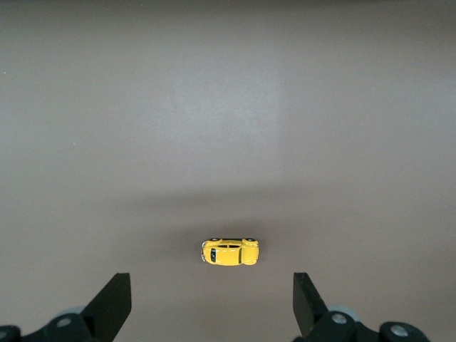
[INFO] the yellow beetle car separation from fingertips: 347 mm
